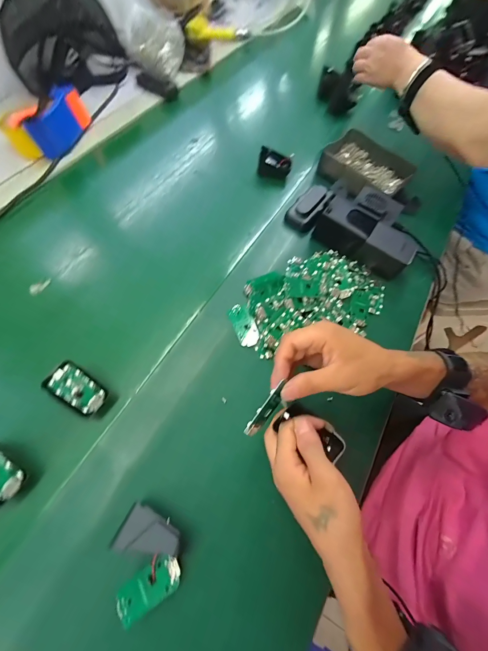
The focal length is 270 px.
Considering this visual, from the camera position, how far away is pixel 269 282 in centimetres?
41.8

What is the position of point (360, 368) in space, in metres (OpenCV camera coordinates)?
(0.112, 0.041, 0.261)

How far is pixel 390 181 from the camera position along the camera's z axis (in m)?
0.545

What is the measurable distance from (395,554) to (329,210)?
48.7 cm

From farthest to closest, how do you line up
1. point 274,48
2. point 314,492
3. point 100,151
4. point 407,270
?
point 274,48
point 100,151
point 407,270
point 314,492

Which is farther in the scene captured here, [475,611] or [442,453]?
[442,453]

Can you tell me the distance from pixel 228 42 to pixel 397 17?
55.1cm

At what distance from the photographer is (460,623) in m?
0.254

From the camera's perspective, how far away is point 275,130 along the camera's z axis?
141.3cm

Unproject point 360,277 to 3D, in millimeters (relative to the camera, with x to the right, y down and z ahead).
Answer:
(189, -78, 441)

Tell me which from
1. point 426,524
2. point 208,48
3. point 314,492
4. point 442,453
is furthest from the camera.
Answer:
point 208,48

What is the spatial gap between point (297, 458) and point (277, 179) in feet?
1.674

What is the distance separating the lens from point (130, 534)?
0.253 metres

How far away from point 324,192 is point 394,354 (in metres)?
0.354

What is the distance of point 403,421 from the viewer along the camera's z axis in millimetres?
483

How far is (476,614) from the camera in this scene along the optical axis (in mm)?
243

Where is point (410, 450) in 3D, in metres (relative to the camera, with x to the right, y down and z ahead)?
(0.262, 0.196, 0.427)

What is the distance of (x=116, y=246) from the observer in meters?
0.723

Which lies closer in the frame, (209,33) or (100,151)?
(100,151)

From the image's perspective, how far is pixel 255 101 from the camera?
4.128 ft

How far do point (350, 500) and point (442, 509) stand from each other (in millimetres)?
220

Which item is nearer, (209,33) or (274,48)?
(209,33)

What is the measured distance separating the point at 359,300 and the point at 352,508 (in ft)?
0.967
